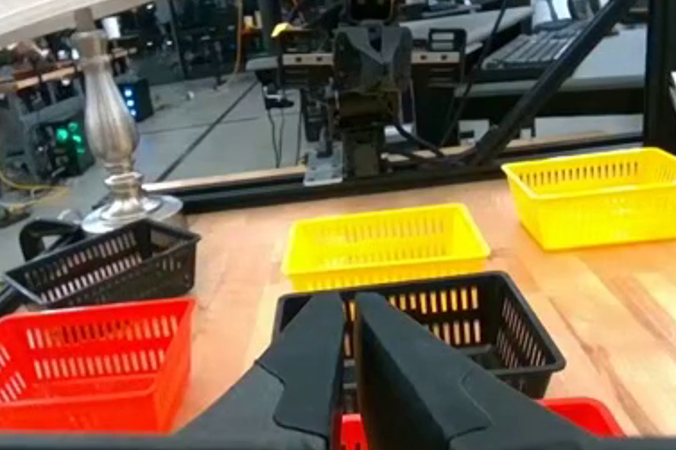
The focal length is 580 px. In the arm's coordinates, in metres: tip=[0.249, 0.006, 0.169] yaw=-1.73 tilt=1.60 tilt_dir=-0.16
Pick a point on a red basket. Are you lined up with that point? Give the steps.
Red basket: at (79, 370)
Where the gripper would land if it went straight down: below the image
Error right in the image ≈ -0.194 m
Error up in the image ≈ 0.278 m
Image right, in the arm's axes = (cos(yaw), sin(yaw)) = (cos(-1.73), sin(-1.73)) = (-0.159, -0.987)
Image up, in the arm's axes = (-sin(yaw), cos(yaw)) = (0.987, -0.159)
Move = error right · image right + error up · image up = -0.194 · (-0.159, -0.987) + 0.278 · (0.987, -0.159) = (0.305, 0.147) m
Goal = tip + move = (0.249, 0.006) + (0.305, 0.147) = (0.554, 0.153) m
Distance to move = √(0.305² + 0.147²) = 0.339 m
Lined up (within 0.02 m)? 0.339 ≥ 0.02, so no
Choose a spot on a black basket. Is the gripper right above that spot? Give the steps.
Black basket: at (138, 266)
Where the gripper would land if it went straight down: below the image
Error right in the image ≈ -0.165 m
Error up in the image ≈ 0.376 m
Image right, in the arm's axes = (cos(yaw), sin(yaw)) = (cos(-1.73), sin(-1.73)) = (-0.159, -0.987)
Image up, in the arm's axes = (-sin(yaw), cos(yaw)) = (0.987, -0.159)
Move = error right · image right + error up · image up = -0.165 · (-0.159, -0.987) + 0.376 · (0.987, -0.159) = (0.397, 0.103) m
Goal = tip + move = (0.249, 0.006) + (0.397, 0.103) = (0.646, 0.109) m
Distance to move = √(0.397² + 0.103²) = 0.410 m
Lined up (within 0.02 m)? 0.410 ≥ 0.02, so no
